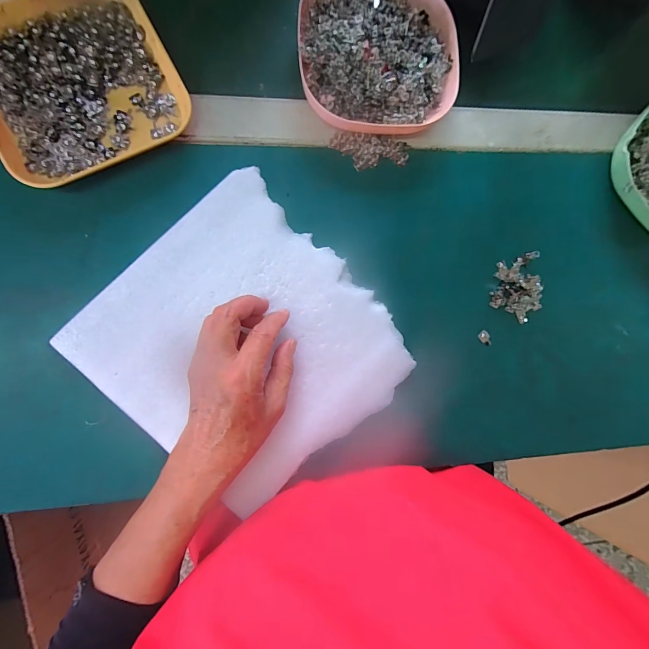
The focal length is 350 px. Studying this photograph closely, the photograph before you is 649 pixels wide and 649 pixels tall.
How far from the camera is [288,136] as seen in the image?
1.002 ft

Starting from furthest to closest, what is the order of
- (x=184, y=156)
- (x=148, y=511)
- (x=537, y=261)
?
(x=537, y=261) → (x=184, y=156) → (x=148, y=511)

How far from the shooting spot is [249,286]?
290mm

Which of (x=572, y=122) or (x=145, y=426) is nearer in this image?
(x=145, y=426)

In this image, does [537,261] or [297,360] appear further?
[537,261]

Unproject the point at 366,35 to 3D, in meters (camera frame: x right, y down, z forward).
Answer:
(0.032, -0.234, 0.288)

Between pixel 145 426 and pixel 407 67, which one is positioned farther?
pixel 407 67

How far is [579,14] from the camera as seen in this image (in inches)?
14.64

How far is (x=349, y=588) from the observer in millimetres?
199

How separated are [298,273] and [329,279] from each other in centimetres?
2.8

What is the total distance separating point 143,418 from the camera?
0.27 meters

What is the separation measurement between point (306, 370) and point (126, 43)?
30.8 centimetres

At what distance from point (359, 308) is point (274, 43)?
0.817ft

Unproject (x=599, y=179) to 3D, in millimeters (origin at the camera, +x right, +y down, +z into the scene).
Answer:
(270, -144, 372)

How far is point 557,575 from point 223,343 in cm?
23.2

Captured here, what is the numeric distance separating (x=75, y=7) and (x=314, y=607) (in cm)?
46.9

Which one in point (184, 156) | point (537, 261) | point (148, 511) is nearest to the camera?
point (148, 511)

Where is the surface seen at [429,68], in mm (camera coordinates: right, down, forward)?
(87, -218, 307)

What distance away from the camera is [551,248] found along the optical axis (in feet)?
1.19

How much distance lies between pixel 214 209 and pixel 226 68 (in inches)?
4.97

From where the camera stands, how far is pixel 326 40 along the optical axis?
0.28m

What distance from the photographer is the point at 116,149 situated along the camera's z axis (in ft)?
0.87

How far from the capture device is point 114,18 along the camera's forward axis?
0.27 metres
